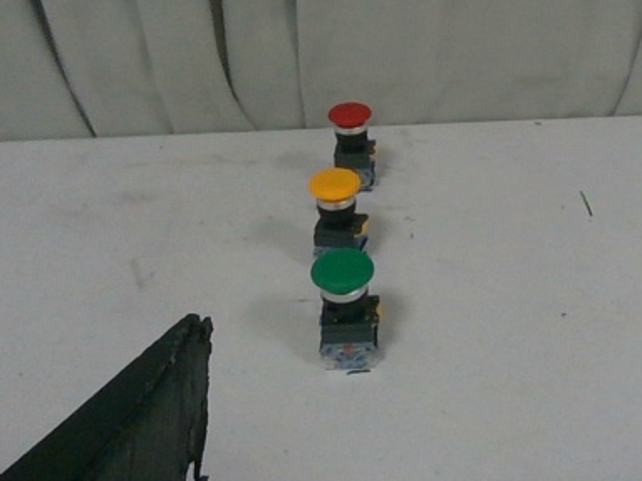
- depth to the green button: 0.400 m
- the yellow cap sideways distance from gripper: 0.063 m to the left
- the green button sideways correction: 0.048 m to the left
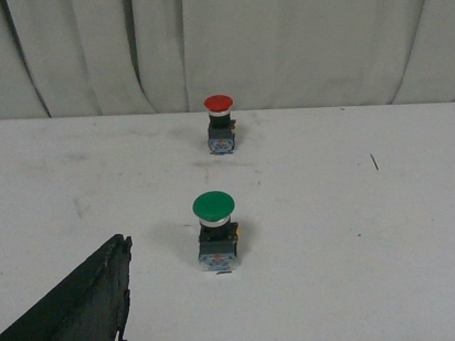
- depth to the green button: 0.400 m
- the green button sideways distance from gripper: 0.046 m to the left
